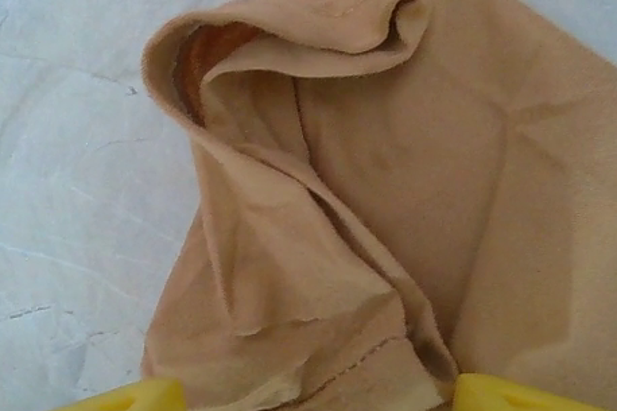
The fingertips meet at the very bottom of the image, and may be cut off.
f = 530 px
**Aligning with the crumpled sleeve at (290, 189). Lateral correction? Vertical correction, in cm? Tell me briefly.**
Shift 0.5 centimeters left and 3.0 centimeters up.

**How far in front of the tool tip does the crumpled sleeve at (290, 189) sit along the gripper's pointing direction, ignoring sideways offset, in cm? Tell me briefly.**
2.5 centimeters or so.

